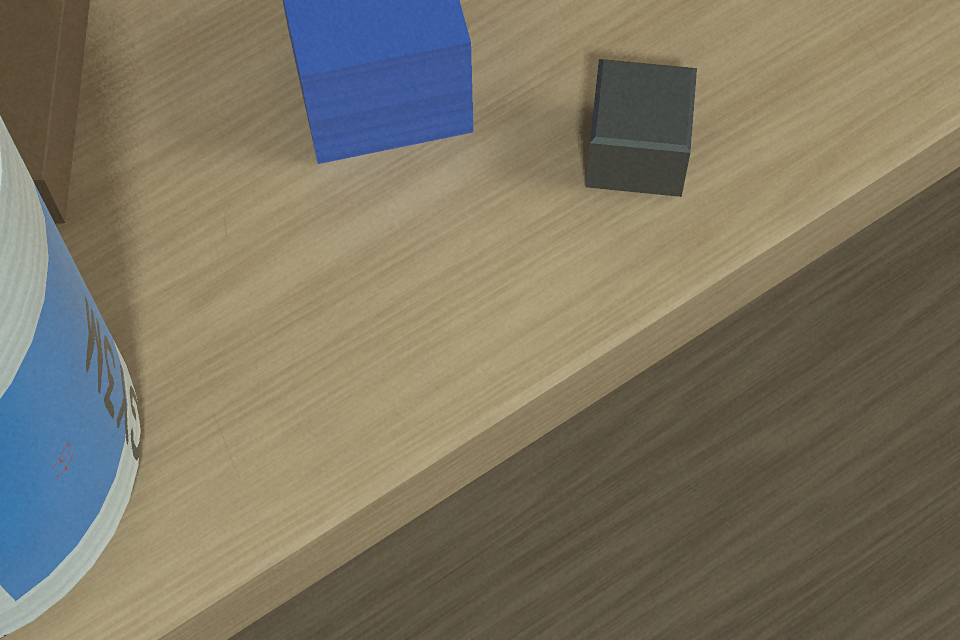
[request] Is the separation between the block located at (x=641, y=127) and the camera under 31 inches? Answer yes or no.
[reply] Yes
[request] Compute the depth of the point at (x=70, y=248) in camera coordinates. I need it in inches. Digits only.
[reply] 14.6
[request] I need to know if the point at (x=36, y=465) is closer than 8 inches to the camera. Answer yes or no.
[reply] No
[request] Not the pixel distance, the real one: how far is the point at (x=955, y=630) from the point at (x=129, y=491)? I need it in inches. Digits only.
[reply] 40.1
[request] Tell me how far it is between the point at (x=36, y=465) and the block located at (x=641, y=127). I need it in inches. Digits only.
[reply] 5.7
